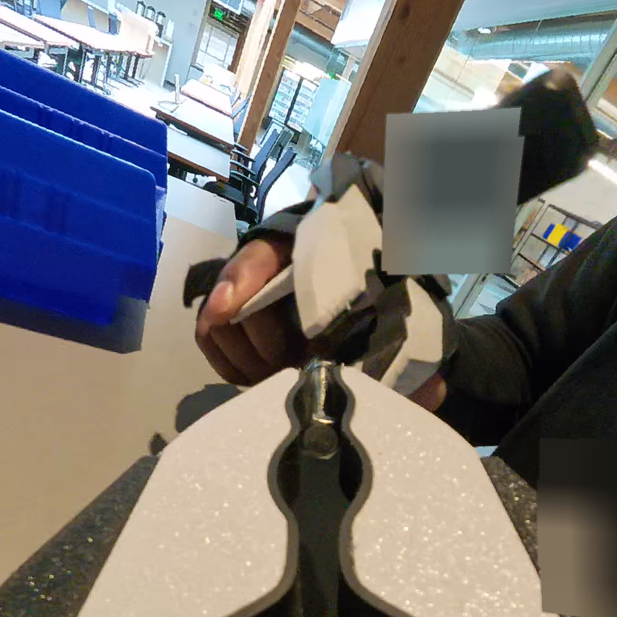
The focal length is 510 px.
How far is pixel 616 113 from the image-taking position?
3914 mm

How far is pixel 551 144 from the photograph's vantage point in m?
0.231

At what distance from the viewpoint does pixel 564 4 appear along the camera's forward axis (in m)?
3.472

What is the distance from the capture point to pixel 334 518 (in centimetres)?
25.1

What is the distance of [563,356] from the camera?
421mm

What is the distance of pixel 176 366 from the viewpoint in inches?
13.06

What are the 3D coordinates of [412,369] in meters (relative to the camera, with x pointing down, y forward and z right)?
(0.023, 0.167, 0.035)

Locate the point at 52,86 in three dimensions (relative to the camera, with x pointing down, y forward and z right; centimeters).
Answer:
(-16.5, 46.7, -20.3)

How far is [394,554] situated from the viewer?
7.0cm

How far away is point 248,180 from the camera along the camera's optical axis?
4.340m

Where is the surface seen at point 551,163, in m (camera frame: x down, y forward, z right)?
(-0.056, 0.235, 0.106)

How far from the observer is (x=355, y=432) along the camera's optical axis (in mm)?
99
